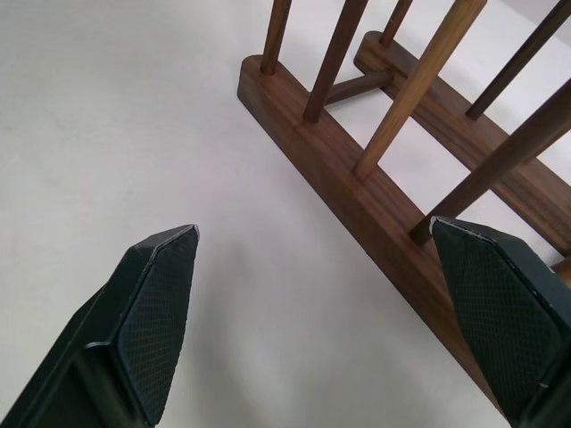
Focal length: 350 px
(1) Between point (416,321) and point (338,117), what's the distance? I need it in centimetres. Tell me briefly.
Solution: Point (338,117) lies at a distance from point (416,321) of about 12.4 cm.
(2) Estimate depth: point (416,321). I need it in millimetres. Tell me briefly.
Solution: Looking through the camera, point (416,321) is about 143 mm away.
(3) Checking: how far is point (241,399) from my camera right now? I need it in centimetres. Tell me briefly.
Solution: Point (241,399) is at a depth of 11.2 cm.
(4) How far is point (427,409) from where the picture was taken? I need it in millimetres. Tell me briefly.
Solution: The depth of point (427,409) is 123 mm.
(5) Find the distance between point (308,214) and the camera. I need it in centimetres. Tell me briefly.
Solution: In this image, the depth of point (308,214) is roughly 16.2 cm.
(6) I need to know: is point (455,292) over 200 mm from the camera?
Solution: no
